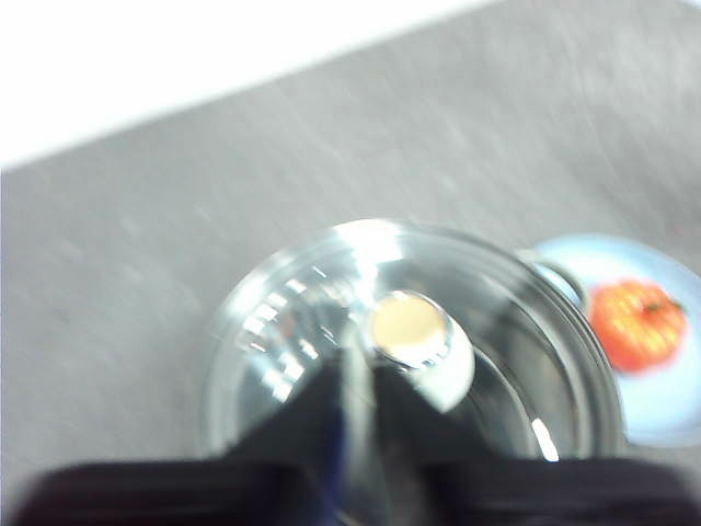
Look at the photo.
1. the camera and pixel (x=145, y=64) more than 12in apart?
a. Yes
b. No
a
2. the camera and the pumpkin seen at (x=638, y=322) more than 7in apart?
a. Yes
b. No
a
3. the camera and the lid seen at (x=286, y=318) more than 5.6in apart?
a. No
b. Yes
b
